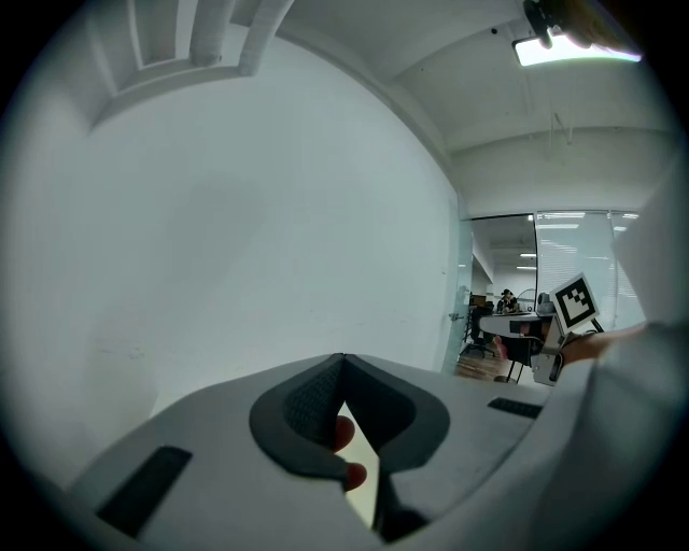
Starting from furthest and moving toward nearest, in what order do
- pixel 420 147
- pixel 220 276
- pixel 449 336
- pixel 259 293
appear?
pixel 449 336 → pixel 420 147 → pixel 259 293 → pixel 220 276

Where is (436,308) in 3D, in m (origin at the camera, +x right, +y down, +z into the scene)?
(0.824, 0.306, 1.342)

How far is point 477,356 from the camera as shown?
2.583 meters

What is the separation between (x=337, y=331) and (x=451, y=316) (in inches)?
50.37

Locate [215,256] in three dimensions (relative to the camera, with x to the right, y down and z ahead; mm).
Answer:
(-387, -54, 411)

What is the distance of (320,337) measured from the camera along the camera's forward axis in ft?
2.112

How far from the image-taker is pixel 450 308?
1.438 m

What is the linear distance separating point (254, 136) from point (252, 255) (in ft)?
1.433

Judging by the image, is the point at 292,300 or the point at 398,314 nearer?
the point at 292,300

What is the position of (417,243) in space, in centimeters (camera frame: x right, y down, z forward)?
(50.4, -21.7, 107.6)

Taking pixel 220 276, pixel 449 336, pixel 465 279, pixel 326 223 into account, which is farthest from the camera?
pixel 465 279

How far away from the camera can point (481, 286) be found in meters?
5.820

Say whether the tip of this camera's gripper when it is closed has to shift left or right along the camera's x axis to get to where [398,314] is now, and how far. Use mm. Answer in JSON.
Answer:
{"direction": "right", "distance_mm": 325}

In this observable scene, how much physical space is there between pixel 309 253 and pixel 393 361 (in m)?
0.873

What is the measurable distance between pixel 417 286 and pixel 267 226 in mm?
1003

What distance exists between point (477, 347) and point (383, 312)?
3.383 meters

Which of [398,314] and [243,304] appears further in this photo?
[398,314]

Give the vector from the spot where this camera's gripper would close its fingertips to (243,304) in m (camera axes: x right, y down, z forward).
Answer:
(-0.333, 0.041, 0.358)

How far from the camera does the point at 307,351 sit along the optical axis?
24.00 inches

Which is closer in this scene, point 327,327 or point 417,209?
point 327,327

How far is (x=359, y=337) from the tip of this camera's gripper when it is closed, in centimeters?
71.3

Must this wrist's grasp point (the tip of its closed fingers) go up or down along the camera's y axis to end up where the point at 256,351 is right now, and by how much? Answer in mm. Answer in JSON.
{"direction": "down", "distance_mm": 213}

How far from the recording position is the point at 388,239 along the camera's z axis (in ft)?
2.868

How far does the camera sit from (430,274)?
1.220 metres

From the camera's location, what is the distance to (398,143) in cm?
93.9

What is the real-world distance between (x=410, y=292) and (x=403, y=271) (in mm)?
170

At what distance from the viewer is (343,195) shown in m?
0.681
